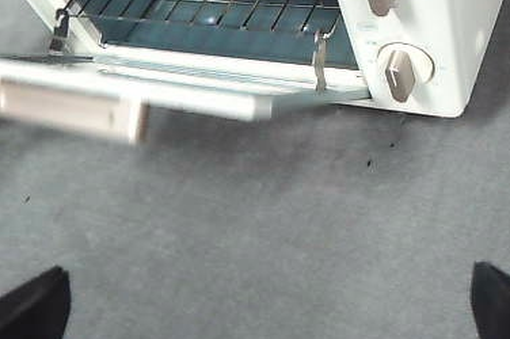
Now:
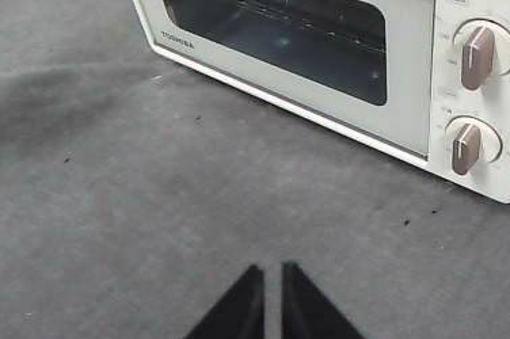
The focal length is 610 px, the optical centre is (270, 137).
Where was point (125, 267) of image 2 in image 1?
[110, 286]
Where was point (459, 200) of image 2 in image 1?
[413, 126]
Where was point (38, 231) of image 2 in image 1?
[17, 275]
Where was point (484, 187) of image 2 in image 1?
[431, 107]
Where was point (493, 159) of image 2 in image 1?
[429, 78]
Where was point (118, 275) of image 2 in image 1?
[105, 295]
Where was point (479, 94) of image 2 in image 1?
[393, 18]
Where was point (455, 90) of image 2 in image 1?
[371, 21]
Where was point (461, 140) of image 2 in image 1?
[392, 68]
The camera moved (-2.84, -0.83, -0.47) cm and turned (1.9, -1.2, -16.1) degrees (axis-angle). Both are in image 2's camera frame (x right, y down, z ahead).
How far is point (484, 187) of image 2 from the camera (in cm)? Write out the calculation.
Same point in image 1: (431, 107)
Lens distortion: small
Without the rotation = (431, 107) rotated by (-1.9, 1.2, 16.1) degrees = (444, 175)
Parallax in x = 444 - 484 = -40 px
Pixels from centre = 444 - 270 = 174 px
Depth = (focal length · move right - pixels from centre · move ahead) / parallax = (610 · (-2.84) - 174 · (-0.47)) / (-40) = (-1732.4 - (-81.78)) / (-40) = -1650.62 / (-40) = 41.3 cm
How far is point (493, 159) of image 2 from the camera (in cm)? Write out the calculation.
Same point in image 1: (429, 78)
Lens distortion: small
Without the rotation = (429, 78) rotated by (-1.9, 1.2, 16.1) degrees = (450, 146)
Parallax in x = 450 - 493 = -43 px
Pixels from centre = 450 - 270 = 180 px
Depth = (focal length · move right - pixels from centre · move ahead) / parallax = (610 · (-2.84) - 180 · (-0.47)) / (-43) = (-1732.4 - (-84.6)) / (-43) = -1647.8 / (-43) = 38.3 cm
